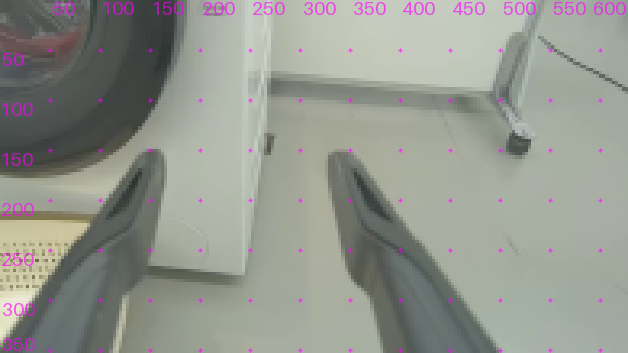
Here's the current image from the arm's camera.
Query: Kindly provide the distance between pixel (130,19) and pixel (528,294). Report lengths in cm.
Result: 70.6 cm.
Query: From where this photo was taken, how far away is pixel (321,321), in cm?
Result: 63.5 cm.
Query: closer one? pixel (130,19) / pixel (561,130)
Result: Pixel (130,19).
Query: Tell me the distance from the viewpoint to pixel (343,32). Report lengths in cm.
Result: 102.3 cm.
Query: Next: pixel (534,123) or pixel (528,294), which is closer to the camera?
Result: Pixel (528,294).
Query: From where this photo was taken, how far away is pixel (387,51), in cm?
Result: 105.7 cm.
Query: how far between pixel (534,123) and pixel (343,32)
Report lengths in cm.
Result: 55.8 cm.
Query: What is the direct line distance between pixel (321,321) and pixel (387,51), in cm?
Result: 69.0 cm.
